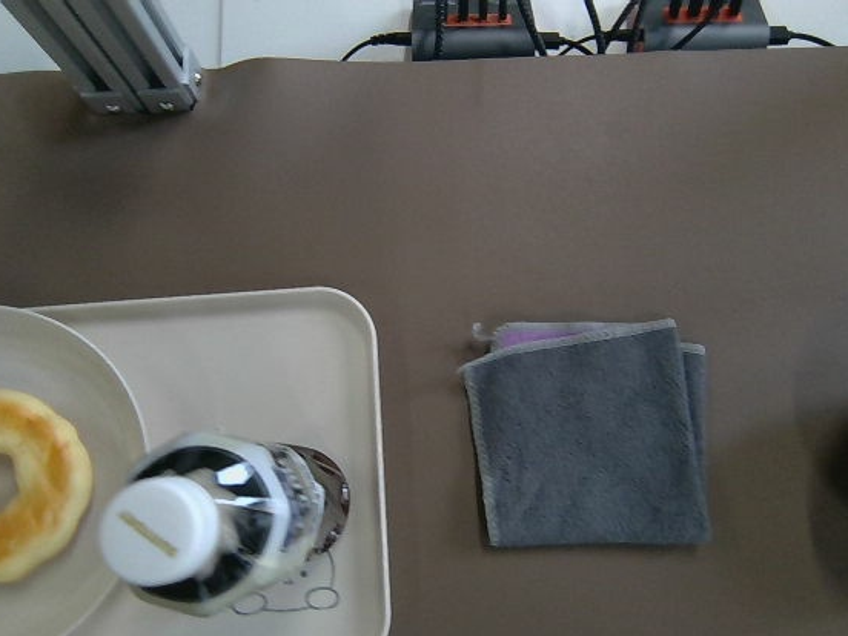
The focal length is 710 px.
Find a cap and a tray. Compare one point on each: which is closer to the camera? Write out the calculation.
Cap: pixel (162, 523), depth ≈ 22.5 cm
Tray: pixel (277, 364), depth ≈ 41.9 cm
Depths: 22.5 < 41.9
Closer: cap
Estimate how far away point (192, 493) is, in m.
0.228
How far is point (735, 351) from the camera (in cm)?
41.8
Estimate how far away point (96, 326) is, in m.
0.422
